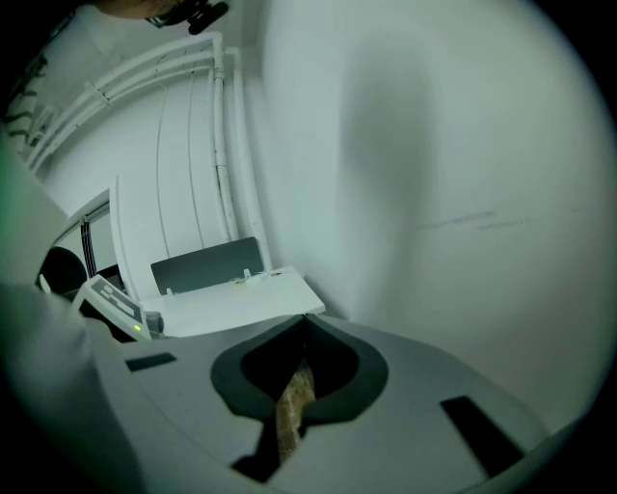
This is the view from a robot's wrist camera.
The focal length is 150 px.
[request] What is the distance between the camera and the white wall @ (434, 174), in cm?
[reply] 15.9
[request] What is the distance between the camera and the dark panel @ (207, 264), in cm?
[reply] 82.7
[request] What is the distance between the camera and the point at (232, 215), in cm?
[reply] 91.6
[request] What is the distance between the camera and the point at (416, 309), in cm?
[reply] 24.0
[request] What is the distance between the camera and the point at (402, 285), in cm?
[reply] 27.1
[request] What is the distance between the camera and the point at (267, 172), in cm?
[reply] 101.8
